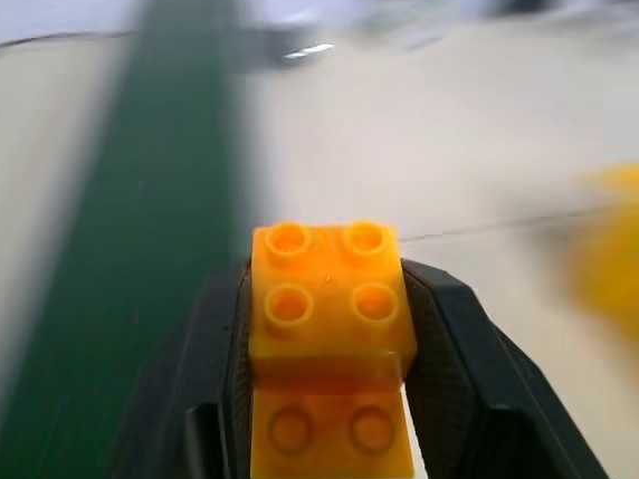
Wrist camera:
[request] Estimate the distance between the camera and the block at (330, 326). Report lengths in millimeters. No need to be exact.
[reply] 80
[request] What gripper opening do I need for the block at (330, 326)? Report lengths in millimeters. No need to be exact.
[reply] 29
